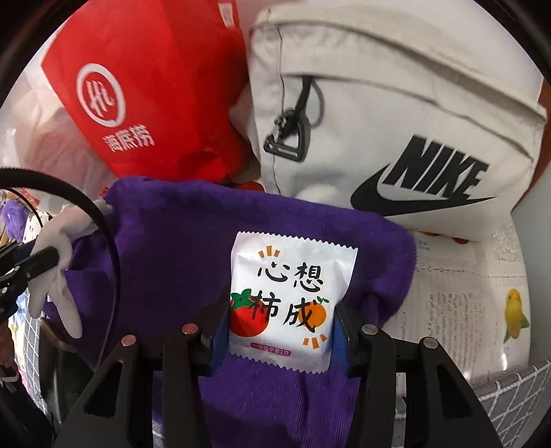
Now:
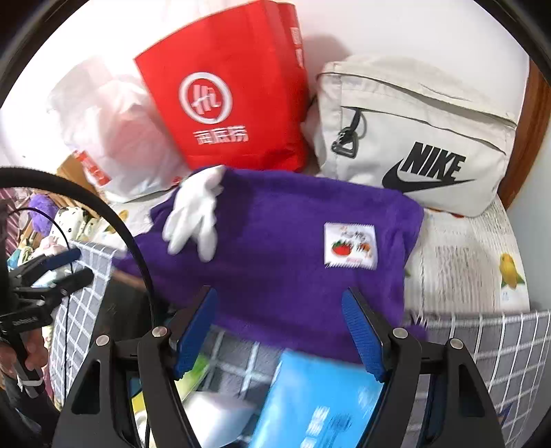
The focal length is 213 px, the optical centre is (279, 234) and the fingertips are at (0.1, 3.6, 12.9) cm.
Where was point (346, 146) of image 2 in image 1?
[289, 143]
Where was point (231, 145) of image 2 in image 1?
[140, 151]
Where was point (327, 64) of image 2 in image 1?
[260, 12]
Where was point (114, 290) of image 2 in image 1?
[43, 345]
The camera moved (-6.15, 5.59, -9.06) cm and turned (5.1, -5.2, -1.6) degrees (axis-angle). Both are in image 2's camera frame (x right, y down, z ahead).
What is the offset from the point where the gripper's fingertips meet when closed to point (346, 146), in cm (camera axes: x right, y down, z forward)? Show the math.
In image 1: (289, 143)
Lens distortion: too large to triangulate
Depth by eye ≈ 24.2 cm
Right of the camera ≈ 8.3 cm
Down from the camera ≈ -11.0 cm
Offset = (right, down, depth) - fingertips = (8.3, -11.0, 24.2) - (0.1, 3.6, 12.9) = (8.2, -14.6, 11.3) cm
Between the fingers? no
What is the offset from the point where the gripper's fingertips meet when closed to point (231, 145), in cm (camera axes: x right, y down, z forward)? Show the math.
In image 1: (140, 151)
Lens distortion: too large to triangulate
Depth by eye ≈ 29.8 cm
Right of the camera ≈ -7.4 cm
Down from the camera ≈ -13.6 cm
Offset = (right, down, depth) - fingertips = (-7.4, -13.6, 29.8) - (0.1, 3.6, 12.9) = (-7.5, -17.2, 16.9) cm
Between the fingers? no
